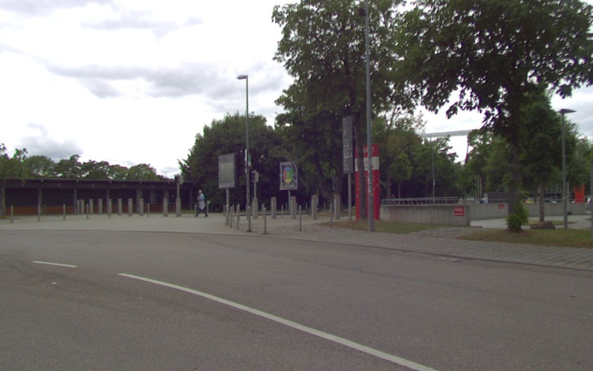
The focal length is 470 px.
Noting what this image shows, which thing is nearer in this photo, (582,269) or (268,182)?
(582,269)

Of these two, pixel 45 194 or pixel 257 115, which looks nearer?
pixel 45 194

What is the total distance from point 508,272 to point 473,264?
96 cm

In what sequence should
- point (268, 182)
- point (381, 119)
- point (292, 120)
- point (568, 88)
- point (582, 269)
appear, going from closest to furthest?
point (582, 269) → point (568, 88) → point (292, 120) → point (381, 119) → point (268, 182)

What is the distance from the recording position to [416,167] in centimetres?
7790

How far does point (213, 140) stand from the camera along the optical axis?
50.1 m

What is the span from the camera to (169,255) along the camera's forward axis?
10774 millimetres

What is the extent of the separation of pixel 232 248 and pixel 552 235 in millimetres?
8252

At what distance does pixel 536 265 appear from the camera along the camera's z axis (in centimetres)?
876

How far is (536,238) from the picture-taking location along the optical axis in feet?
39.8

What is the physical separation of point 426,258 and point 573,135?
18.1 m

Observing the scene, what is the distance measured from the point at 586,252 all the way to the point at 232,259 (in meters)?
7.33

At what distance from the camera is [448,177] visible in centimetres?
7835

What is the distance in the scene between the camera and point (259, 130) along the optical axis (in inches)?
2074

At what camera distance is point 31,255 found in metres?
10.9

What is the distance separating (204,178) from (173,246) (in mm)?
43577

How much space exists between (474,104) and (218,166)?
128 ft

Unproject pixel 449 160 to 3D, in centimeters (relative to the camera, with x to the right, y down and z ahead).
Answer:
(2550, -403, 7940)

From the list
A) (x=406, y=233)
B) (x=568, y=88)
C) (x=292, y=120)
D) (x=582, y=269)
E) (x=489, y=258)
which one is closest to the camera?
(x=582, y=269)

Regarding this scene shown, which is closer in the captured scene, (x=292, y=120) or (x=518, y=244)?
(x=518, y=244)

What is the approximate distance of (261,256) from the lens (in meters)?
10.4

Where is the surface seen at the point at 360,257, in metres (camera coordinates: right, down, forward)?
(1.36, 1.48, 10.05)

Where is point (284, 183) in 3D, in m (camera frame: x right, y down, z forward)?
(-1.25, -0.16, 47.70)
